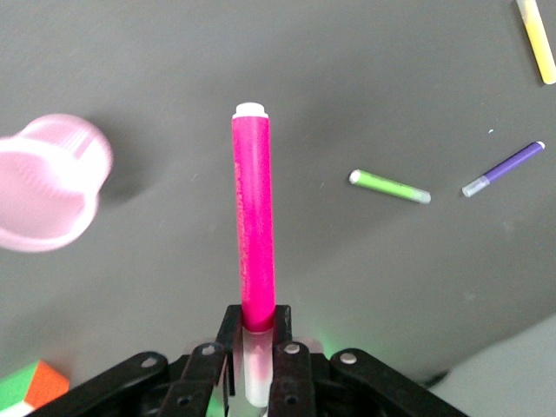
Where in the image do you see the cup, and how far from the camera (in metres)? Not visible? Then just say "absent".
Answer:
(43, 195), 0.334m
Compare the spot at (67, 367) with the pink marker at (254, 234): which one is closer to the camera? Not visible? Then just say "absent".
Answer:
pink marker at (254, 234)
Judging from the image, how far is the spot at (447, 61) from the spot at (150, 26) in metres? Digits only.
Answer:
0.333
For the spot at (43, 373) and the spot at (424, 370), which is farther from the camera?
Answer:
spot at (424, 370)
